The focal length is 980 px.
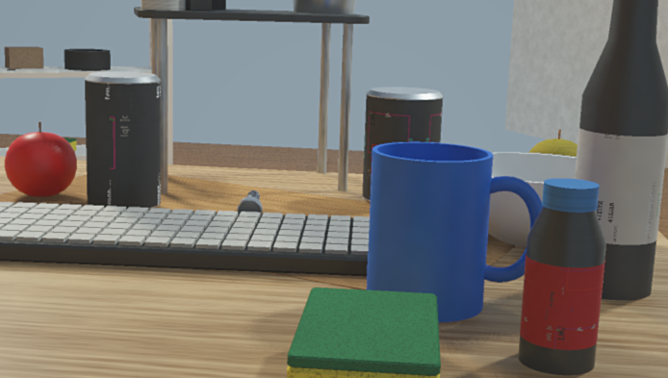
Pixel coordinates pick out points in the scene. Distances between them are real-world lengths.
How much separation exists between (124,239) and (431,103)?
33.7cm

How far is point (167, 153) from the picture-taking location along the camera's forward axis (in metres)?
0.965

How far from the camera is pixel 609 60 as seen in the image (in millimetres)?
665

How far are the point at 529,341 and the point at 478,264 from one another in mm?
89

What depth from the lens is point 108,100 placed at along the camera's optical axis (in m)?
0.853

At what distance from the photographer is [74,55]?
245.3 centimetres

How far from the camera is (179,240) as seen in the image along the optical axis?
0.729 metres

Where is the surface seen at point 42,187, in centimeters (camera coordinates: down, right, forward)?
(-0.2, -27.0, 91.4)

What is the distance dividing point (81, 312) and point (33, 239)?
0.427ft

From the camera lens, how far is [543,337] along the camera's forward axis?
21.32 inches

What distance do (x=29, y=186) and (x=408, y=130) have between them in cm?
35.6

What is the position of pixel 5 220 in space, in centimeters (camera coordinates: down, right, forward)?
(2.5, -25.8, 77.2)

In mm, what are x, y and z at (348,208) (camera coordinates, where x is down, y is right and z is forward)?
(18, 14, 935)

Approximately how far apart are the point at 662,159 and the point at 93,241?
41.0 centimetres

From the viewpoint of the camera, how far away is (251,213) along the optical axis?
82.7cm

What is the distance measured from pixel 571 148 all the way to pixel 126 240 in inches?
18.90

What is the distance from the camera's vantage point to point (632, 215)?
0.668 meters

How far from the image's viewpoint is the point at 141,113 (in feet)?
2.833
